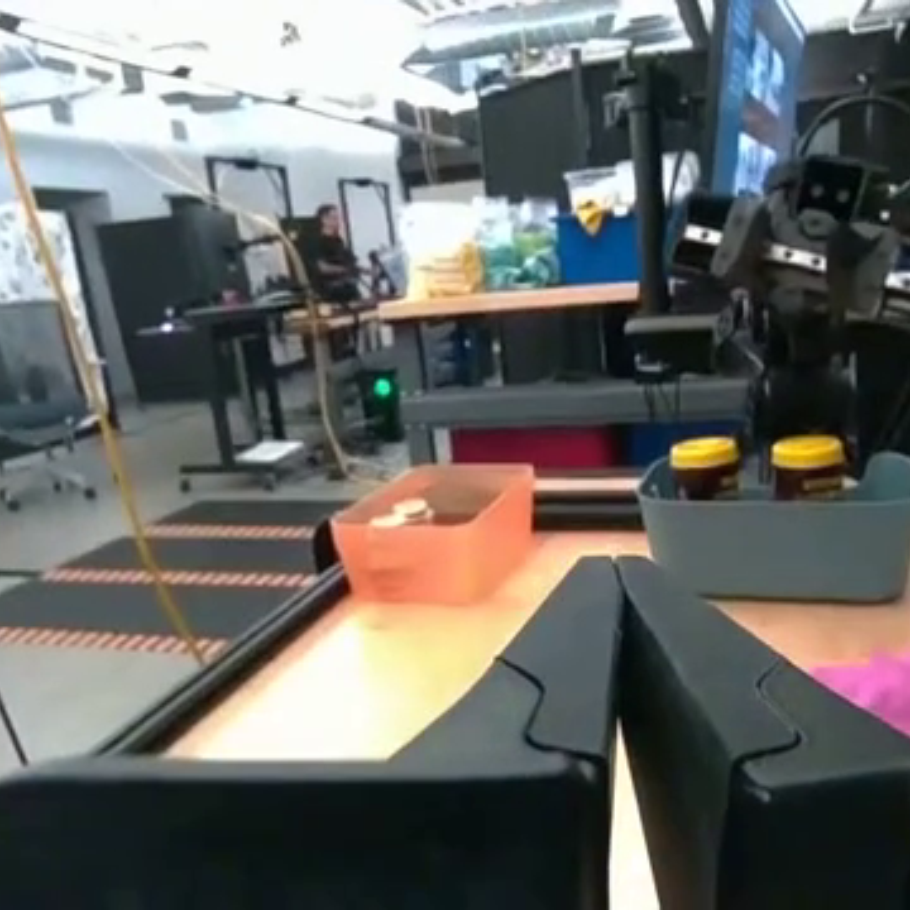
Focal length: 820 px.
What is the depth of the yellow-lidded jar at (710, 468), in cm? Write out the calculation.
Real size ≈ 4.8 cm
Edges: (673, 468), (739, 468)
Apparent size = 739 - 673 = 66 px
Distance from the camera = focal length * real size / apparent size = 820 * 4.8 / 66 = 59.6 cm
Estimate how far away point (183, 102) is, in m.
5.284
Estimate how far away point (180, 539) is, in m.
3.678
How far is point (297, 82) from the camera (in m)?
5.212
